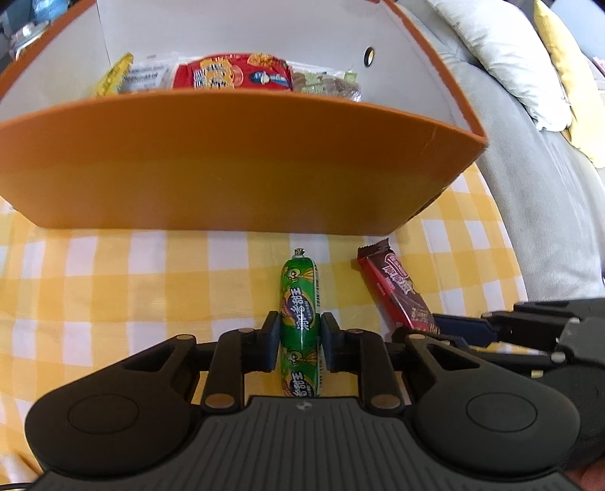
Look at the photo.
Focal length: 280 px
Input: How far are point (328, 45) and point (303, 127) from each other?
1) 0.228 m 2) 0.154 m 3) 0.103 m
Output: 1
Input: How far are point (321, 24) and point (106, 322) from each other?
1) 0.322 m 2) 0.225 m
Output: 1
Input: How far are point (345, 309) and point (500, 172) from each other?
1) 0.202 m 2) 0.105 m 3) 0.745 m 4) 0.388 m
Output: 4
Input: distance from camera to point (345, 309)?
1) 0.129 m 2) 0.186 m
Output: 2
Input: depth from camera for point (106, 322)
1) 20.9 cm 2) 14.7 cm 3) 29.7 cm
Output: 2
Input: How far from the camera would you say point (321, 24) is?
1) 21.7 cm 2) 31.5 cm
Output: 1
